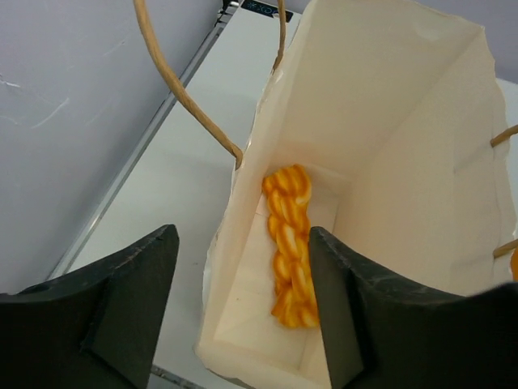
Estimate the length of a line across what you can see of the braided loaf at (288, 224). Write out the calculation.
Actual size ≈ 21.9 cm
Opposite edges: (285, 167), (294, 328)
Size in pixels = sqrt((294 - 285)^2 + (328 - 167)^2) = 161 px
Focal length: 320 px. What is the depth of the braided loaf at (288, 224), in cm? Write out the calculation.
Distance = focal length * actual size / size in pixels = 320 * 21.9 / 161 = 43.5 cm
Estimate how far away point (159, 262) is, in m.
0.12
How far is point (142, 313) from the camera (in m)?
0.11
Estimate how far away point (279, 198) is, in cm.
46.0
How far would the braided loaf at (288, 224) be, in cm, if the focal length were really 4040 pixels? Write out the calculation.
Distance = focal length * actual size / size in pixels = 4040 * 21.9 / 161 = 549.5 cm
